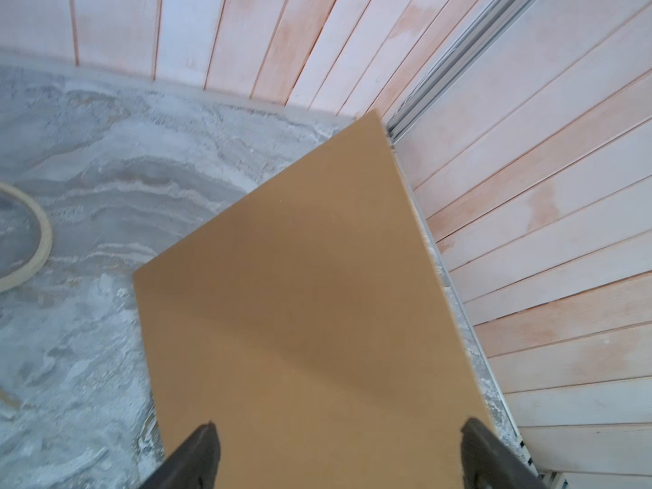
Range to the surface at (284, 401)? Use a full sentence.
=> Measured from the camera, the surface at (284, 401) is 18.0 centimeters away.
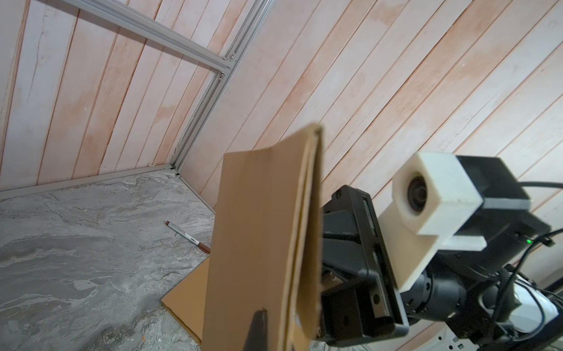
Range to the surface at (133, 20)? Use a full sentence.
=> Measured from the camera, the surface at (133, 20) is 45.3 centimeters away.
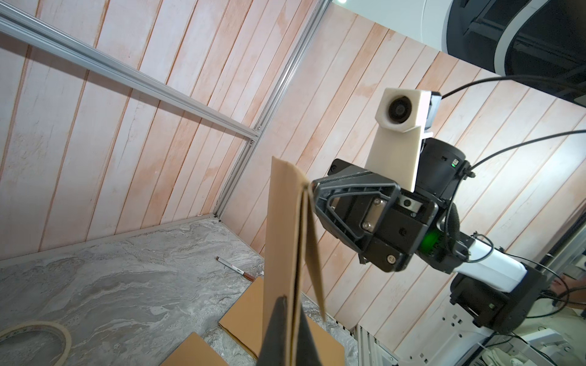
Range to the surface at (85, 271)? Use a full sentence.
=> Measured from the camera, the surface at (85, 271) is 41.6 centimeters away.
